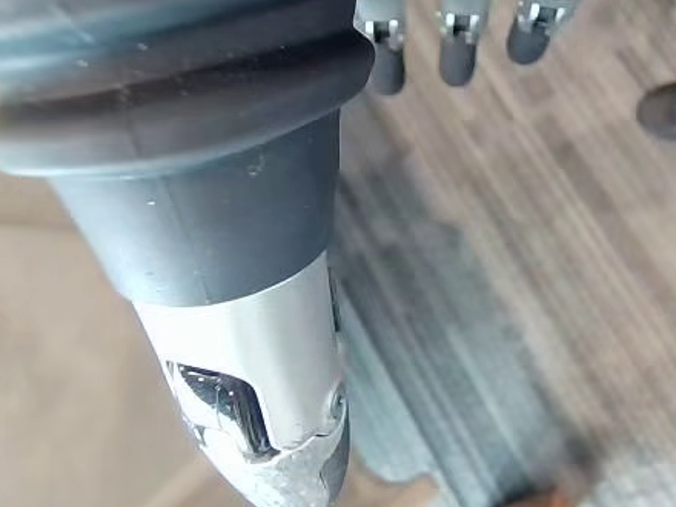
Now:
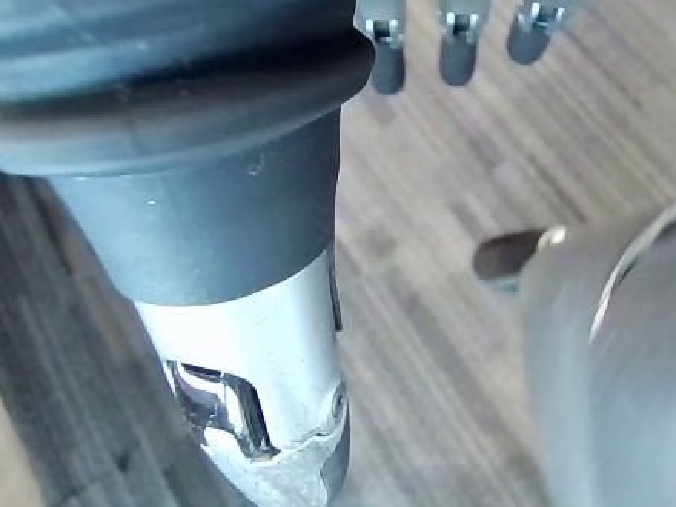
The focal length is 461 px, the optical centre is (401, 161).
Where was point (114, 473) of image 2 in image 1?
hidden
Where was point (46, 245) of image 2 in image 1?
hidden
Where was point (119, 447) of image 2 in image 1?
hidden
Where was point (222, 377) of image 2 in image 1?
on the gripper
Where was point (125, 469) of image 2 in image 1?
hidden
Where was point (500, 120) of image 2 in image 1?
out of view
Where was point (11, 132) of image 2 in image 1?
on the gripper
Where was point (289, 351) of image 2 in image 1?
on the gripper
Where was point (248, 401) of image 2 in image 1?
on the gripper
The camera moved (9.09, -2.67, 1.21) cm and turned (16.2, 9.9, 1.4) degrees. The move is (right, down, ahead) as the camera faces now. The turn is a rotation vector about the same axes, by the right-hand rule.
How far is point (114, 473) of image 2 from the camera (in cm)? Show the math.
In image 1: hidden, so can't triangulate
Estimated depth ≈ 60.0 cm
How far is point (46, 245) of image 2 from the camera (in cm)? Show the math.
In image 1: hidden, so can't triangulate
Estimated depth ≈ 68.3 cm
